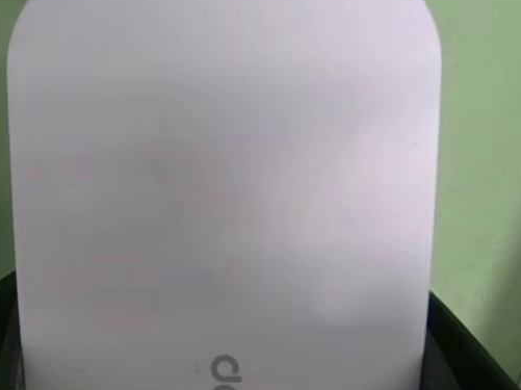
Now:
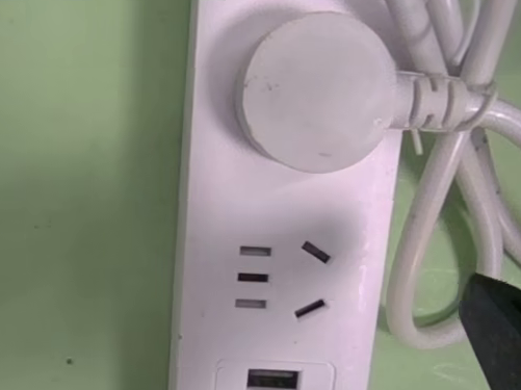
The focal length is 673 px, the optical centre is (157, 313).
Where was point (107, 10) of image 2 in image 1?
out of view
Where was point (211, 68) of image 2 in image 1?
out of view
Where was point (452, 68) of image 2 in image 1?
out of view
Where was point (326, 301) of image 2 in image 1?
out of view
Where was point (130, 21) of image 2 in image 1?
out of view
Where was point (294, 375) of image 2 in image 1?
out of view
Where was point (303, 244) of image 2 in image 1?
out of view
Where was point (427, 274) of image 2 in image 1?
out of view
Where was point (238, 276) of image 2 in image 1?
out of view
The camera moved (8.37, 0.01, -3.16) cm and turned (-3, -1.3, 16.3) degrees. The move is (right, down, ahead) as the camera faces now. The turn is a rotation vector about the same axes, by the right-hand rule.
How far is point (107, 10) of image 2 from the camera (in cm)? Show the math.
Same point in image 1: out of view, so can't triangulate
Depth by eye ≈ 17.1 cm
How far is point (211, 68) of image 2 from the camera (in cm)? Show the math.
Same point in image 1: out of view, so can't triangulate
Depth by eye ≈ 14.6 cm
